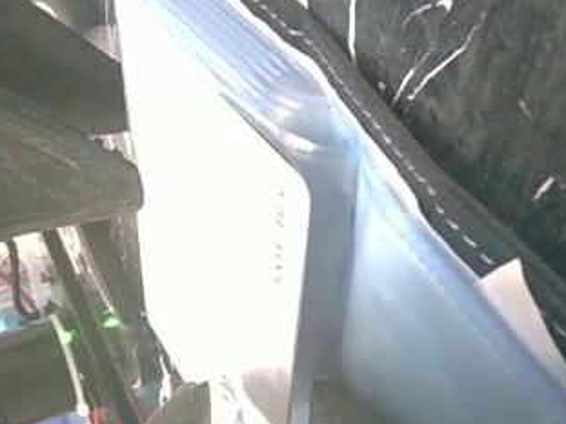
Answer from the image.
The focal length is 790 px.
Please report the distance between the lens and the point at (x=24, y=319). 0.517 m or so.
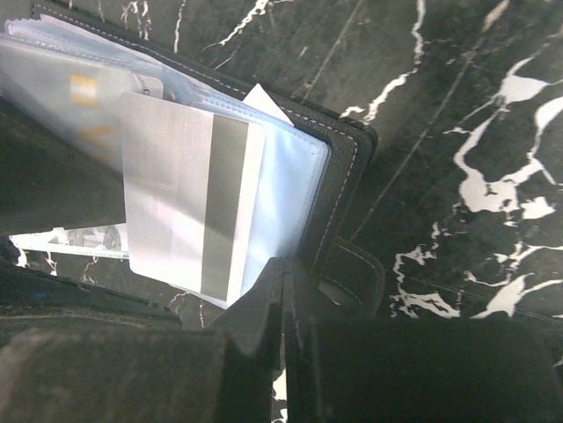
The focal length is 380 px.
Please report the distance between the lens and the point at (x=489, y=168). 0.108 m or so.
